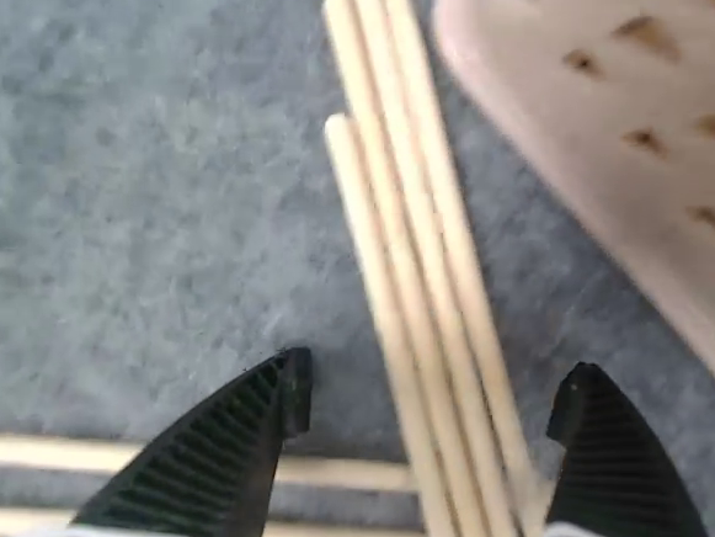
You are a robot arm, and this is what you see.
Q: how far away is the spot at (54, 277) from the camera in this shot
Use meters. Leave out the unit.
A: 0.132
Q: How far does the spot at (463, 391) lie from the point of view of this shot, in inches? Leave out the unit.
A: 5.4
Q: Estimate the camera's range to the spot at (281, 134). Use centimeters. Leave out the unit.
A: 13.2
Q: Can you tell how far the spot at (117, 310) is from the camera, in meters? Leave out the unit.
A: 0.134
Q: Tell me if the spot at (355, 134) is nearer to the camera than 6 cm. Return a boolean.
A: false
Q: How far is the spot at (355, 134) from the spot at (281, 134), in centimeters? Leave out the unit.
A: 1.8
